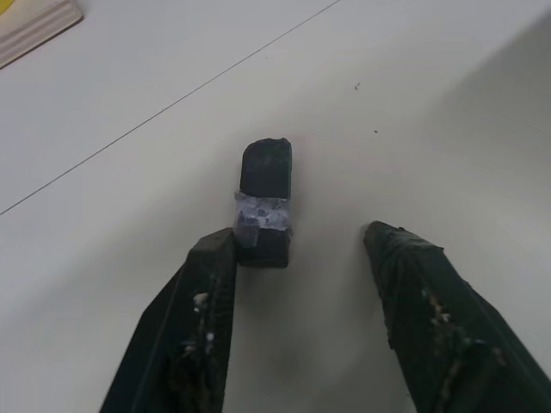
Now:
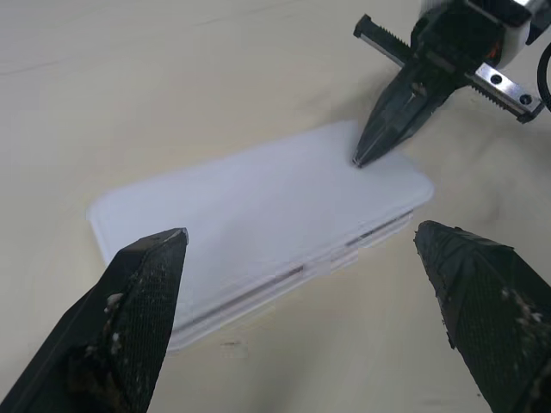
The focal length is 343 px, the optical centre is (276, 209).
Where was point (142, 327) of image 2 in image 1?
on the gripper
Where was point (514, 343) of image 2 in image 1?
on the gripper
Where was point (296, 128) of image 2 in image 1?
out of view
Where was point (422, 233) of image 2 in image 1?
on the gripper
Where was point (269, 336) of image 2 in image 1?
out of view
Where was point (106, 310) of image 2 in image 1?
on the gripper
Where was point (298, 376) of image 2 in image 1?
out of view
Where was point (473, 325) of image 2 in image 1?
on the gripper
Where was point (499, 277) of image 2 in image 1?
on the gripper
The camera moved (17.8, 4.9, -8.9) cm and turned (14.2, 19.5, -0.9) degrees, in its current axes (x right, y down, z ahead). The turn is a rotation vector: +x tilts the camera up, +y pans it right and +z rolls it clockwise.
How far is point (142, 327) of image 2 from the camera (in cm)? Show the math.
In image 1: it moves with the camera, so can't triangulate
Depth ≈ 6.8 cm
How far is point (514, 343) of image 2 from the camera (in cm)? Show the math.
In image 1: it moves with the camera, so can't triangulate
Depth ≈ 6.2 cm
